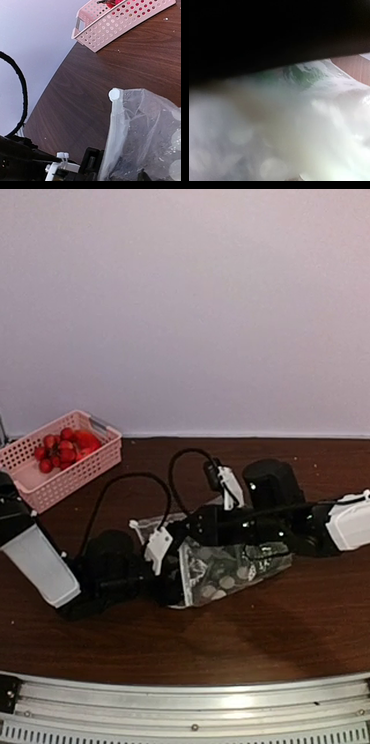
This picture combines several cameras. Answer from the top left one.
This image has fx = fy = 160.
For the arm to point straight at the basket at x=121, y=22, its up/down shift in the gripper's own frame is 11.4 centimetres up.
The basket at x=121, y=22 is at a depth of 35.8 centimetres.
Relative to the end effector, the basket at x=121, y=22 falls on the right.
